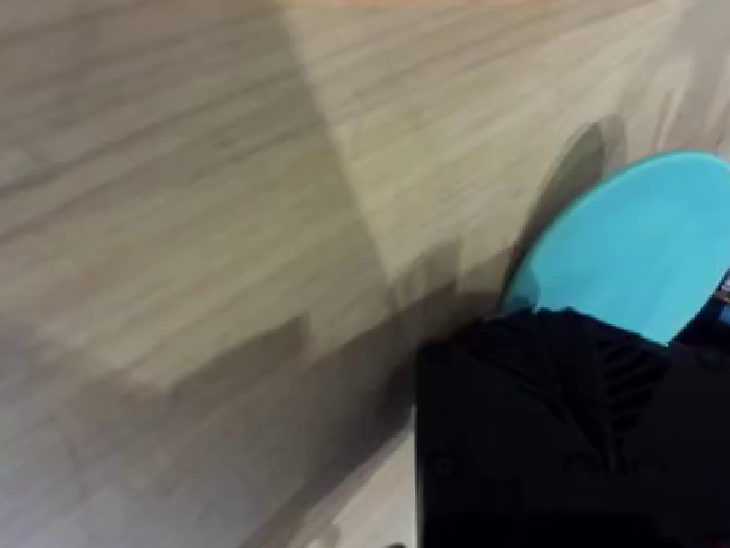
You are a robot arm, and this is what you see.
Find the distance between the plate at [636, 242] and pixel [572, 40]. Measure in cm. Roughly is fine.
8
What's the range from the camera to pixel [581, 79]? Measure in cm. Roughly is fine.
17
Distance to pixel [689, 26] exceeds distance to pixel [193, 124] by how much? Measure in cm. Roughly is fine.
15
